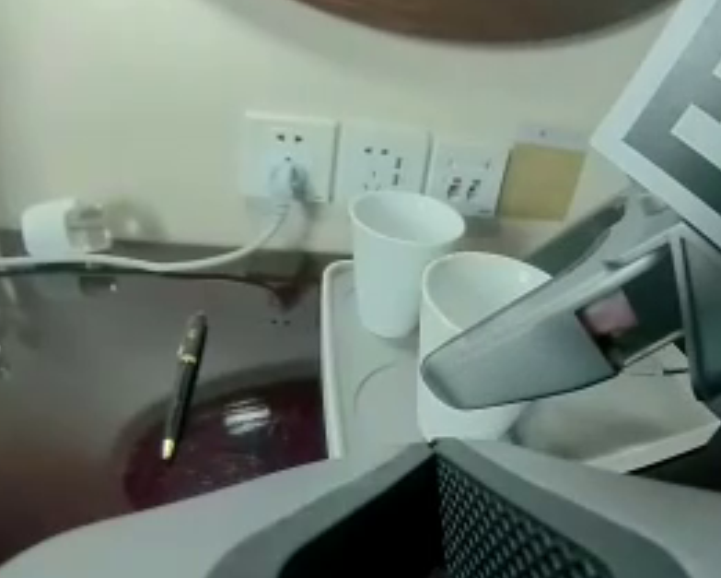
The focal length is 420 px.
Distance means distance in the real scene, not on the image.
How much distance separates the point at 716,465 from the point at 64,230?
0.599 metres

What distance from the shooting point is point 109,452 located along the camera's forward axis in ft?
0.790

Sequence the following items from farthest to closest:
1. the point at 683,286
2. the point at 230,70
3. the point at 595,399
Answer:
the point at 230,70 → the point at 595,399 → the point at 683,286

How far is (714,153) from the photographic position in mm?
71

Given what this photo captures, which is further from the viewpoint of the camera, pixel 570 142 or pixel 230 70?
pixel 570 142

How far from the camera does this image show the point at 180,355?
1.004ft

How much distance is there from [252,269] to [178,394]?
0.168 meters

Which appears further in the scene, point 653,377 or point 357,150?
point 357,150

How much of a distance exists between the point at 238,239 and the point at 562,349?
39.6 cm

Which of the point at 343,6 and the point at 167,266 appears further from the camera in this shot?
the point at 167,266

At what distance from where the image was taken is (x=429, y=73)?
0.373 m

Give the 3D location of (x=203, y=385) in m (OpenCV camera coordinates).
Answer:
(-0.111, 0.069, 0.295)

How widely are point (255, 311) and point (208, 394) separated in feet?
0.318

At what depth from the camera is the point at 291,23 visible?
0.339 m

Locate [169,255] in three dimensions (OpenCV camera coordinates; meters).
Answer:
(-0.197, -0.031, 0.422)

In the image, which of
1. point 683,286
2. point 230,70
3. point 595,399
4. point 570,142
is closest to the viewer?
point 683,286

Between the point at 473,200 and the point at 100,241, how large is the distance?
1.292 feet

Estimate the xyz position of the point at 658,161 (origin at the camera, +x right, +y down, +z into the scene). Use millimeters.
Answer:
(71, -29, 80)

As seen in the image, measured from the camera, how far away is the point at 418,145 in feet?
1.342

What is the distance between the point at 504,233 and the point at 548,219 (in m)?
0.062

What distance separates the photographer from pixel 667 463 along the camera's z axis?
259mm

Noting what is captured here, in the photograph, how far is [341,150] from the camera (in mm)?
409

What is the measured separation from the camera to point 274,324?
35.8 centimetres
